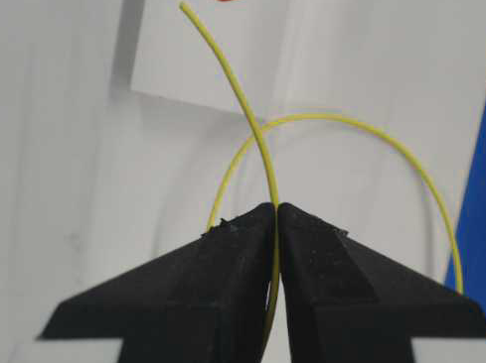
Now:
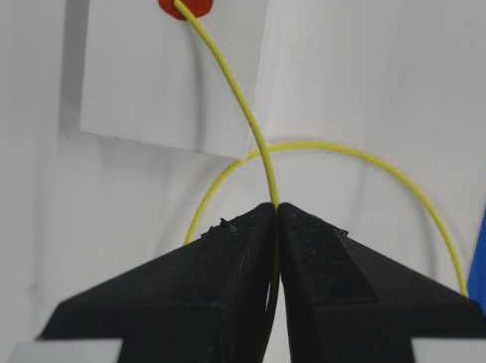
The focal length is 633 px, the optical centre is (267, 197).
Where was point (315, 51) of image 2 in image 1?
[331, 37]
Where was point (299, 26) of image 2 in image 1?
[318, 16]
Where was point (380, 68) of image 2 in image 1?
[385, 54]
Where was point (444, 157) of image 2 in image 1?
[439, 133]
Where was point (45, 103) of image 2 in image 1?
[100, 72]
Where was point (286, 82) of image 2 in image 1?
[306, 63]
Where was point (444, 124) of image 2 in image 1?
[439, 104]
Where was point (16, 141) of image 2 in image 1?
[72, 103]
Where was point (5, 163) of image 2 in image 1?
[60, 122]
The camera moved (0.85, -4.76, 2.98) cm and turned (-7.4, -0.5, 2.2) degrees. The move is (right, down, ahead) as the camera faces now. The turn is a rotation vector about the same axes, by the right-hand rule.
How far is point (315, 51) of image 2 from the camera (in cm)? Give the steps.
In image 1: (331, 37)
Lens distortion: small
With the camera's turn undone = (331, 37) rotated by (7.4, 0.5, -2.2) degrees = (331, -56)
Disparity in y = -56 - 51 = -107 px
Pixels from centre = -56 - 197 = -253 px
Depth = (focal length * move down - pixels from centre * move ahead) / disparity = (633 * (-4.76) - (-253) * 2.98) / (-107) = (-3013.08 - (-753.94)) / (-107) = -2259.14 / (-107) = 21.1 cm
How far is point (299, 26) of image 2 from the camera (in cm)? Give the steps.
In image 1: (318, 16)
Lens distortion: small
With the camera's turn undone = (318, 16) rotated by (7.4, 0.5, -2.2) degrees = (317, -79)
Disparity in y = -79 - 26 = -105 px
Pixels from centre = -79 - 197 = -276 px
Depth = (focal length * move down - pixels from centre * move ahead) / disparity = (633 * (-4.76) - (-276) * 2.98) / (-105) = (-3013.08 - (-822.48)) / (-105) = -2190.6 / (-105) = 20.9 cm
